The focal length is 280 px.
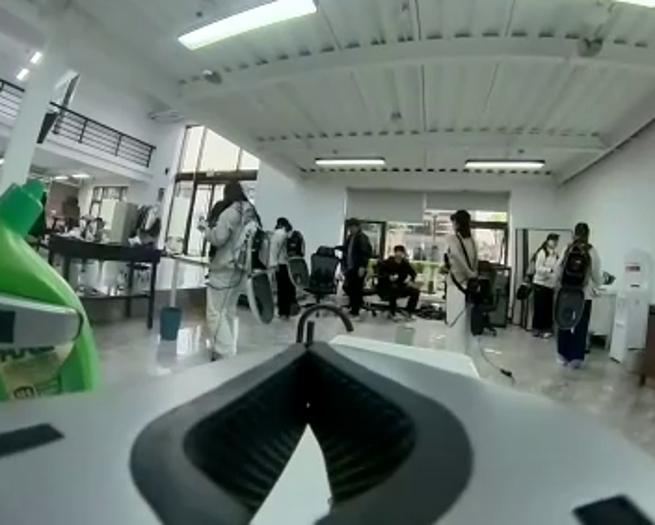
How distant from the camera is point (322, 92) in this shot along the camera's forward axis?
9.592 feet

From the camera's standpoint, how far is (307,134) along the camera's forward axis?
13.833 ft

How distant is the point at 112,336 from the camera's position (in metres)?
2.275

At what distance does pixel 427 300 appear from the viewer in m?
5.108

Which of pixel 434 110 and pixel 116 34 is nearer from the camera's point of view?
pixel 116 34

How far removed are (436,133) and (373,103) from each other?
1191mm

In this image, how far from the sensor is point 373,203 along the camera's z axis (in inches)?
202.38

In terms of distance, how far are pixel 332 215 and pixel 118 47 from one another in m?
4.166

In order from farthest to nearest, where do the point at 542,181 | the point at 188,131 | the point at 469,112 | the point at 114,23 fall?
the point at 188,131 → the point at 542,181 → the point at 469,112 → the point at 114,23

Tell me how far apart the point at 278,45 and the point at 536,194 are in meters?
5.062

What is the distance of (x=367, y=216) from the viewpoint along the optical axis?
5.187 metres

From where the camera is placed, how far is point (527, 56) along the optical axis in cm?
163.3

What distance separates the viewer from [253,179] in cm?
530.7

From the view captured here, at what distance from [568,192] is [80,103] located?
11179mm

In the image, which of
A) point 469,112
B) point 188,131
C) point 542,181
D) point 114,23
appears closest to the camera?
point 114,23

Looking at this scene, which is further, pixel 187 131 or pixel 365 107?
pixel 187 131

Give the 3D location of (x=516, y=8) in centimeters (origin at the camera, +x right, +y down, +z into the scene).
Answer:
(146.9, -178.4, 135.0)

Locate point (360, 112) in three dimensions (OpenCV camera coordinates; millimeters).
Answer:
(459, -1961, 3364)

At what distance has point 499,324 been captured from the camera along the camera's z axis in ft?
15.526

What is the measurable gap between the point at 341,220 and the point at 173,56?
3.731 metres

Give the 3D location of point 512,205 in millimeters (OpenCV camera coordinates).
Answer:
(3453, -934, 4685)

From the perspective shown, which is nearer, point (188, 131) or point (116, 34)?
point (116, 34)

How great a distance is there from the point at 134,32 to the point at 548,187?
21.788 ft
